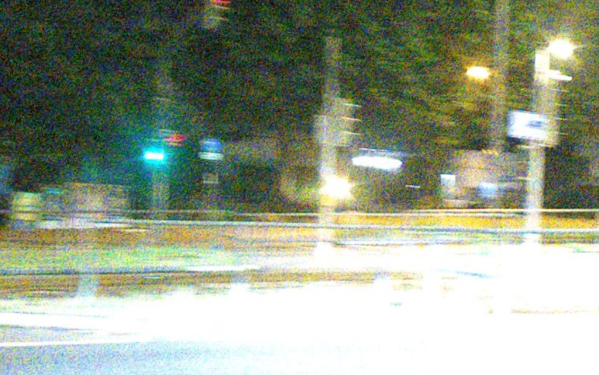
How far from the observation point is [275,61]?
4335cm

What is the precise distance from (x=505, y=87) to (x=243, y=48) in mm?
9312

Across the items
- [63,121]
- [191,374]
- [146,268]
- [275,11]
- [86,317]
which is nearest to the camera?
[191,374]

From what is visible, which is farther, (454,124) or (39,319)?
(454,124)

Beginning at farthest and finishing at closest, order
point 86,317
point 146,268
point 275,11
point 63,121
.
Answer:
1. point 275,11
2. point 63,121
3. point 146,268
4. point 86,317

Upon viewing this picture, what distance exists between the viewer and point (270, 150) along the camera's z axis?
53.4m

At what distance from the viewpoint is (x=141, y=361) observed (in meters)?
10.4

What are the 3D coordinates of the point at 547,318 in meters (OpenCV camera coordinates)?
(2.64, 1.33, 12.92)

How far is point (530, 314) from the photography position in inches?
507

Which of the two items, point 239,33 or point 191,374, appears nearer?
point 191,374

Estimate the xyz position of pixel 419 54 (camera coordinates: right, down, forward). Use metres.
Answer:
(4.14, -4.39, 42.24)

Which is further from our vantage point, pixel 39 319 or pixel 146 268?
pixel 146 268

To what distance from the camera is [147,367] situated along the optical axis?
33.1 ft

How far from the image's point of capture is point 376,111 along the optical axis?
147 ft

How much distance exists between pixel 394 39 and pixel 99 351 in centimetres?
3272

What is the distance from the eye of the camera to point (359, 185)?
2078 inches

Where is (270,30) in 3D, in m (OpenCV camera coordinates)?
(-1.00, -5.17, 42.87)

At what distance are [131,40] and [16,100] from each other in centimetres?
574

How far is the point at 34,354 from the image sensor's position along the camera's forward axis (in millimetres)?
10770

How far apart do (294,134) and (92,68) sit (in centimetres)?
978

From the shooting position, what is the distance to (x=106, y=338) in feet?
38.7

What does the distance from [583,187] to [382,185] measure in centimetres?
1260

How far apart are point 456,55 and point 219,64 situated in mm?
8424
